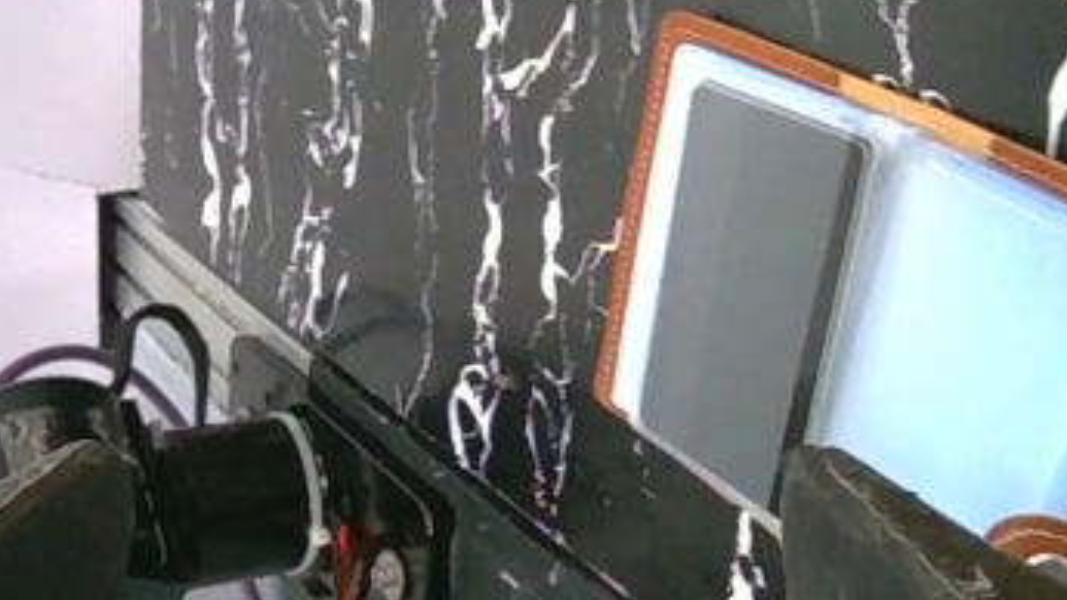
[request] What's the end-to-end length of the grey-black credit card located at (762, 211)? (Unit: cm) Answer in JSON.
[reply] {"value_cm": 8.5}
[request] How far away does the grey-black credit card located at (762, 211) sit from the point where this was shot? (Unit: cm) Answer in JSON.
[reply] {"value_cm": 28.9}
